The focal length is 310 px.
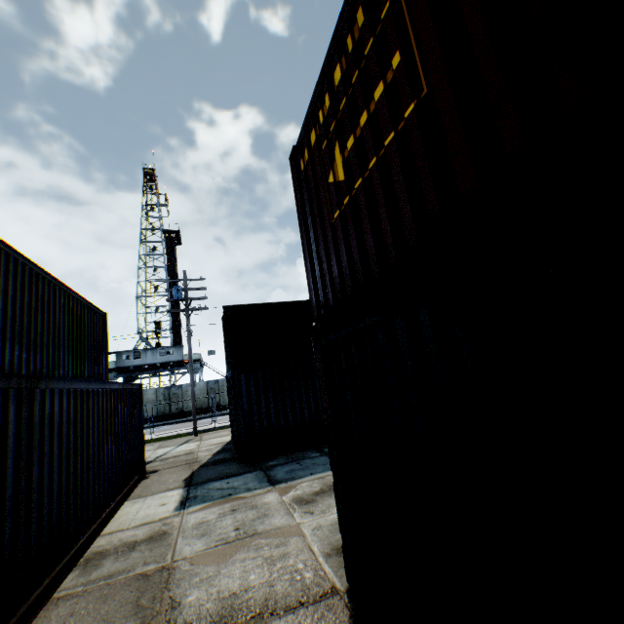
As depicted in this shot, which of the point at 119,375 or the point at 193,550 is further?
the point at 119,375

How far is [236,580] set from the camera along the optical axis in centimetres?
406

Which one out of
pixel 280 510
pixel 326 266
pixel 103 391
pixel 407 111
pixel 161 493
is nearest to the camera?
pixel 407 111

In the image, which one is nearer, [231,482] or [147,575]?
[147,575]

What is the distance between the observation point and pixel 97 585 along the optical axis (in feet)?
14.5

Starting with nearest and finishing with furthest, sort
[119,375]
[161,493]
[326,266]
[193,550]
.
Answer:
[326,266] < [193,550] < [161,493] < [119,375]

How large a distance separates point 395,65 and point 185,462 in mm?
12773

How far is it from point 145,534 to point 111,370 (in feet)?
113

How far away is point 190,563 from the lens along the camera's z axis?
4.64m

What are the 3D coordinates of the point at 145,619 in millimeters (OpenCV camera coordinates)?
(-1913, 3539, 3590)

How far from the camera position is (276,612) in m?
3.40

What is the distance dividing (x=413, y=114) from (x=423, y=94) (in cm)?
13

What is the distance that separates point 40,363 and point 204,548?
5857mm

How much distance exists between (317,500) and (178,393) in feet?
99.4

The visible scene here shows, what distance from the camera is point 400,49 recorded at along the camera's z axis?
2.37 metres

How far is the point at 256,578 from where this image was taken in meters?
4.04

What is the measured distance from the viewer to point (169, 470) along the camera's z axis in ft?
34.7

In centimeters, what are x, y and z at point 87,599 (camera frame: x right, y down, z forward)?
(-298, 381, 414)

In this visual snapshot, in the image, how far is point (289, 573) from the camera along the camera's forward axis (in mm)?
4043

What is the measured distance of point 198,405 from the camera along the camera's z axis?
32.9 m

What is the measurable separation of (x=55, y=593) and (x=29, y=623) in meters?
0.63

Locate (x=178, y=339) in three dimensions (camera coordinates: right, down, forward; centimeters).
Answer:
(-1790, 374, 4197)

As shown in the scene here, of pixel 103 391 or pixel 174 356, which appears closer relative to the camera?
pixel 103 391
